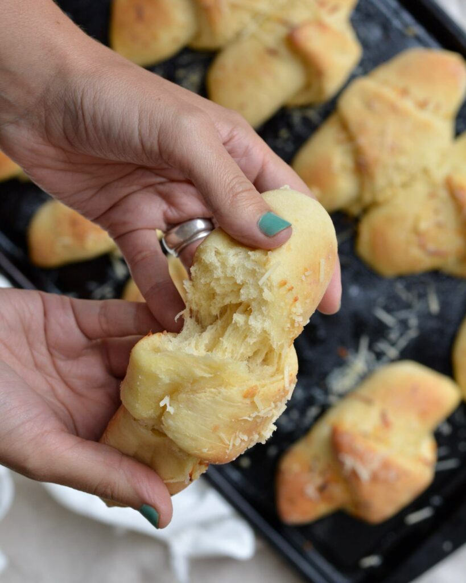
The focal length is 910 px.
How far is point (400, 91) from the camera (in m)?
0.465
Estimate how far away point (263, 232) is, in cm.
29.2
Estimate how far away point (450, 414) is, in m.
0.493
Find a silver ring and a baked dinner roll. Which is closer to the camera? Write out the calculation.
Silver ring: at (186, 235), depth ≈ 37.3 cm
Baked dinner roll: at (227, 349), depth ≈ 30.2 cm
Compare the depths: 30.2 < 37.3
Closer to the camera: baked dinner roll
